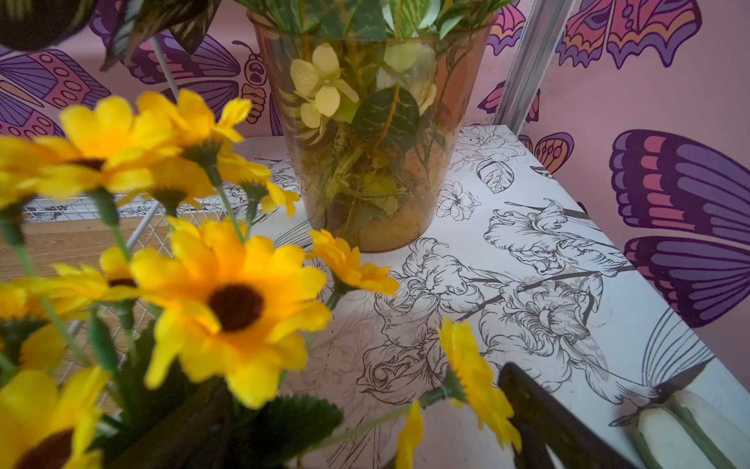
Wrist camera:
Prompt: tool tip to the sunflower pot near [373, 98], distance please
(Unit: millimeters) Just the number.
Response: 133

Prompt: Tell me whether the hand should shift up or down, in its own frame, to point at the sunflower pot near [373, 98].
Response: up

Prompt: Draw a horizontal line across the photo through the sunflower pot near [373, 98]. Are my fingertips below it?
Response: yes

